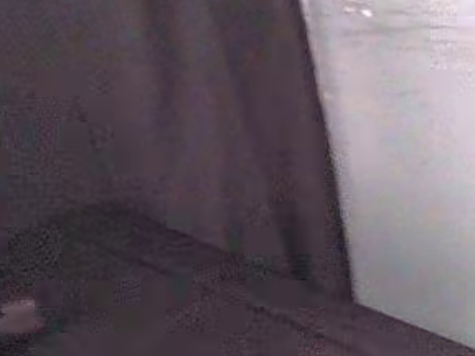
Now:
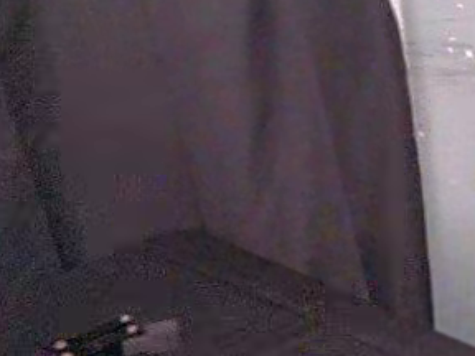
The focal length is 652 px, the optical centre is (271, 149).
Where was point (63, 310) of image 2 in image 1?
out of view
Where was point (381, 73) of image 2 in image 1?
[283, 36]
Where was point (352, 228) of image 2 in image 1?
[264, 193]
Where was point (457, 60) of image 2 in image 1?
[356, 19]
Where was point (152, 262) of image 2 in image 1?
[55, 239]
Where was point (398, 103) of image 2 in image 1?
[301, 65]
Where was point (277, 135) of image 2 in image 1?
[182, 104]
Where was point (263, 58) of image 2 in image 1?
[161, 26]
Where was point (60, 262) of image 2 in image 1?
out of view
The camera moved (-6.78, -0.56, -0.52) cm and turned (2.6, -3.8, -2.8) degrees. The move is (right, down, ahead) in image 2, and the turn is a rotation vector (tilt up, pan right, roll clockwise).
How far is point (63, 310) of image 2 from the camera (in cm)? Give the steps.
In image 1: out of view, so can't triangulate
Estimated depth ≈ 71.6 cm
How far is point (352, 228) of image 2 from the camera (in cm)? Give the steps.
In image 1: (264, 193)
Lens distortion: small
Corrected for the turn = (264, 193) rotated by (-2.6, 3.8, 2.8) degrees = (304, 224)
Shift in x = 304 - 352 = -48 px
Pixels from centre = 304 - 271 = 33 px
Depth = (focal length × move right - pixels from centre × move ahead) / shift = (652 × (-6.78) - 33 × (-0.52)) / (-48) = (-4420.56 - (-17.16)) / (-48) = -4403.4 / (-48) = 91.7 cm
